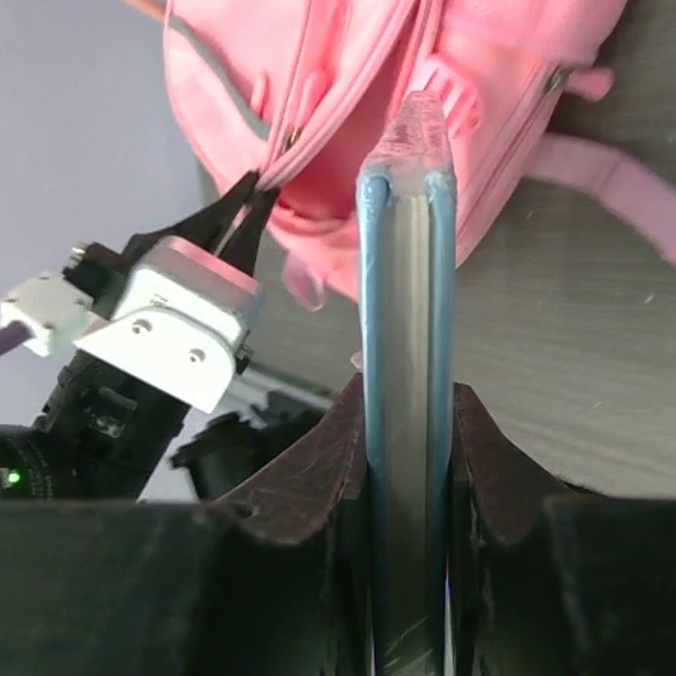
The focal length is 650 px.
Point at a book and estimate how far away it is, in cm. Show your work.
Position in the image: (406, 285)
Opposite edges: (364, 384), (451, 384)
Size in the image = 451 − 364 = 87 px
Physical size ≈ 1.2 cm
Distance from the camera = focal length × physical size ÷ size in the image = 650 × 1.2 ÷ 87 = 9.0 cm
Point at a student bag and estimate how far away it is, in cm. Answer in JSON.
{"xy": [388, 43], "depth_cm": 30.6}
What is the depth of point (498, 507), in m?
0.075
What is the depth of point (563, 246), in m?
0.399
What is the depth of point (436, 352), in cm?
8.9
